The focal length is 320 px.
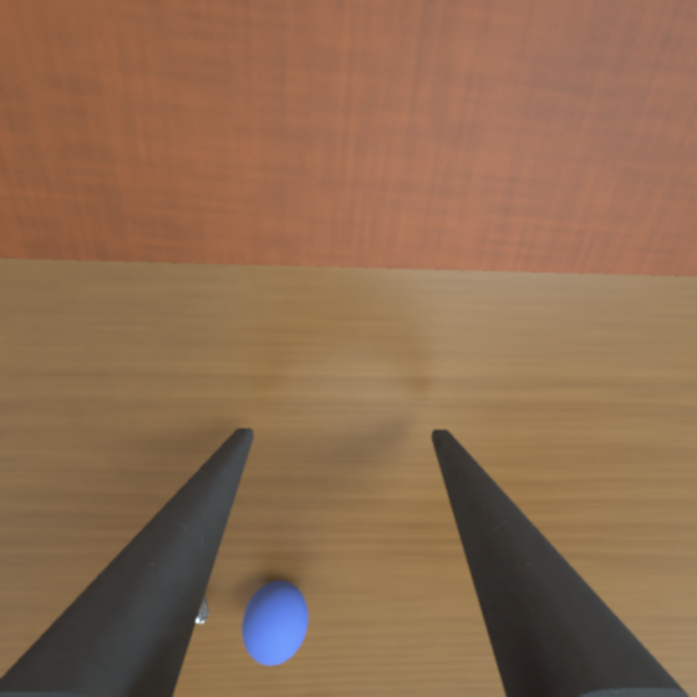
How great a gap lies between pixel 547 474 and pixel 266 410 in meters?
0.134

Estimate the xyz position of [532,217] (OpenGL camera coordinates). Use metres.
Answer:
(0.061, 0.044, -0.107)

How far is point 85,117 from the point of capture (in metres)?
0.093

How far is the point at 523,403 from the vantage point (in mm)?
136

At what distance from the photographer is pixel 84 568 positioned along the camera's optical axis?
0.553 feet

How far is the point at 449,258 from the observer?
111 millimetres

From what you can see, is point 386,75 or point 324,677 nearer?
point 386,75

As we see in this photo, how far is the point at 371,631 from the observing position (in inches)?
7.84

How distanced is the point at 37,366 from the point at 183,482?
0.074m

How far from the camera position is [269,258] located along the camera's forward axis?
11.0cm

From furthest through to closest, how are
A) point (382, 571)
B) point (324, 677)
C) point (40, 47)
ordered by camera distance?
point (324, 677), point (382, 571), point (40, 47)

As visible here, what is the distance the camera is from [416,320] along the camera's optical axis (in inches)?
4.71

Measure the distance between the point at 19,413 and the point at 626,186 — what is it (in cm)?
24.0

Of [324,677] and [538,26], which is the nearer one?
[538,26]

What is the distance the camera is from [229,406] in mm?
132

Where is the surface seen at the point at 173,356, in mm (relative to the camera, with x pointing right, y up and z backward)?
(-67, -3, -123)

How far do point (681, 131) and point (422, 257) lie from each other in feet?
0.280
